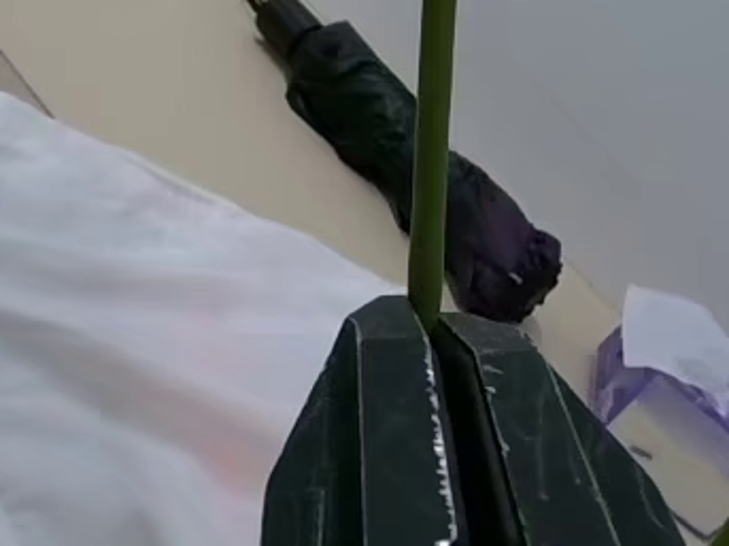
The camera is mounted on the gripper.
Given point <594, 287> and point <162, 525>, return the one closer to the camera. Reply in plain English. Point <162, 525> is in front.
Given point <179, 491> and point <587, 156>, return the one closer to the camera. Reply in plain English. Point <179, 491> is in front.
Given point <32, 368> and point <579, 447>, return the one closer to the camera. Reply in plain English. Point <579, 447> is in front.
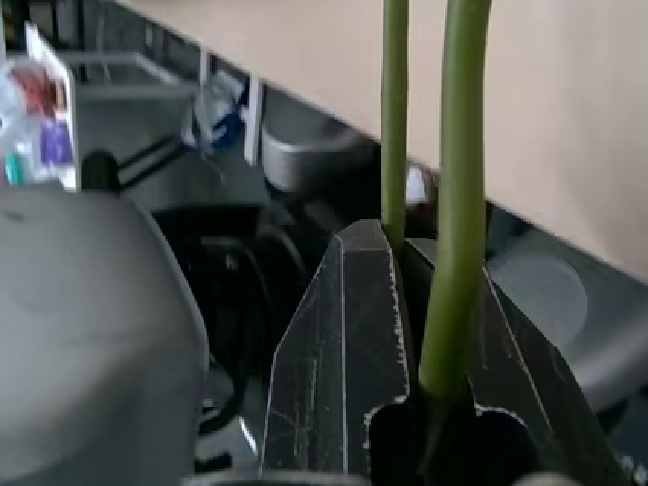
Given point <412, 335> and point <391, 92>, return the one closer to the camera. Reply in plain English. Point <412, 335> is in front.
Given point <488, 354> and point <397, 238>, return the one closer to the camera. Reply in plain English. Point <488, 354> is in front.
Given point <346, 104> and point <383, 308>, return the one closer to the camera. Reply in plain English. Point <383, 308> is in front.
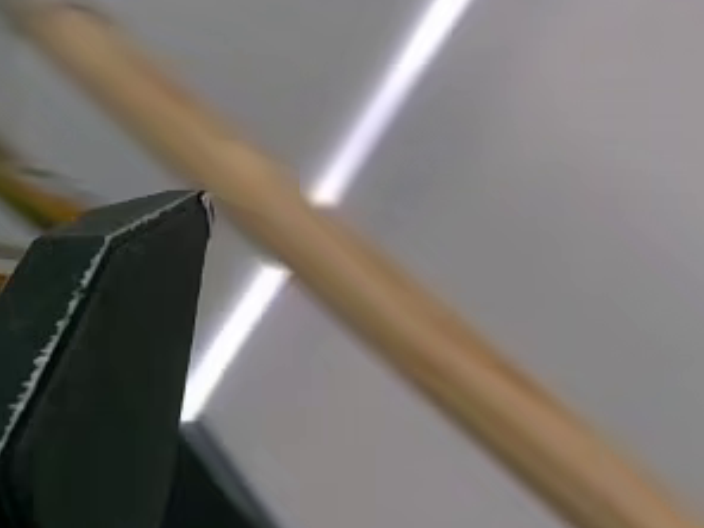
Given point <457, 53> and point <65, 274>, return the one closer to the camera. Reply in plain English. Point <65, 274> is in front.
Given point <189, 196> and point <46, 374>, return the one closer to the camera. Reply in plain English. Point <46, 374> is in front.
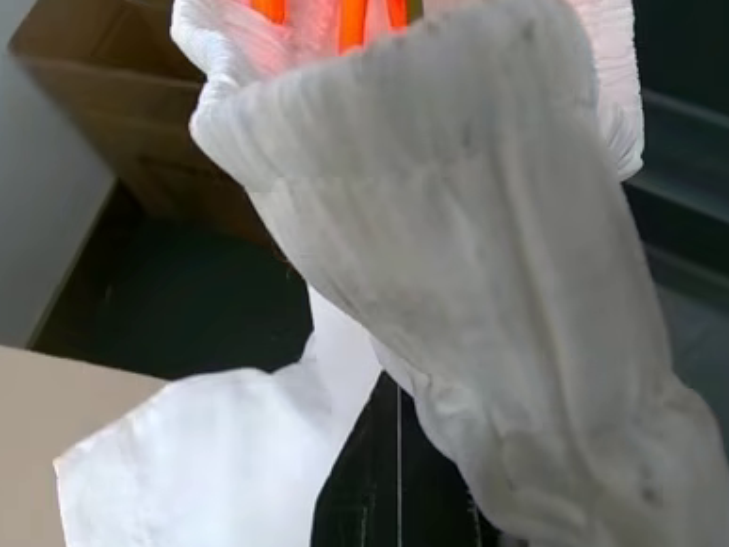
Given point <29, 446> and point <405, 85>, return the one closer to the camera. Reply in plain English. Point <405, 85> is in front.
